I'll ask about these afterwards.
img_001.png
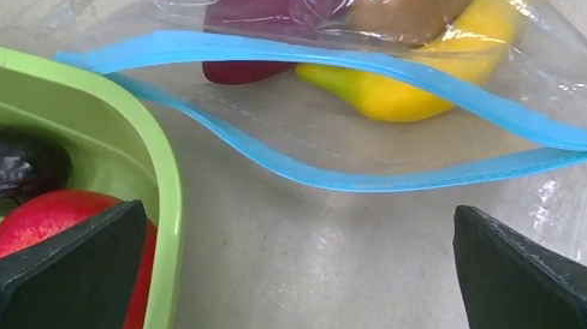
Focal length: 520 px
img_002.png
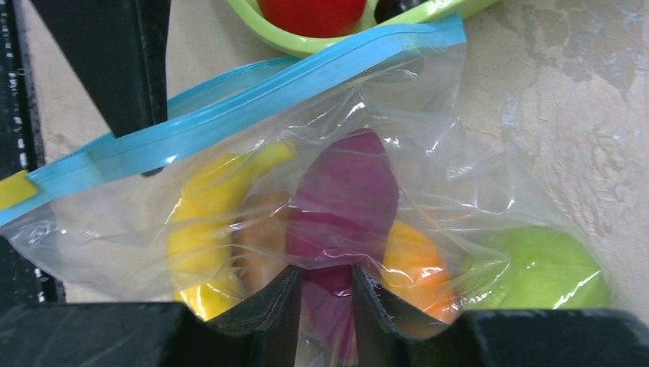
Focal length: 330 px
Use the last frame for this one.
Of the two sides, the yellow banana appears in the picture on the left.
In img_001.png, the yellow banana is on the right.
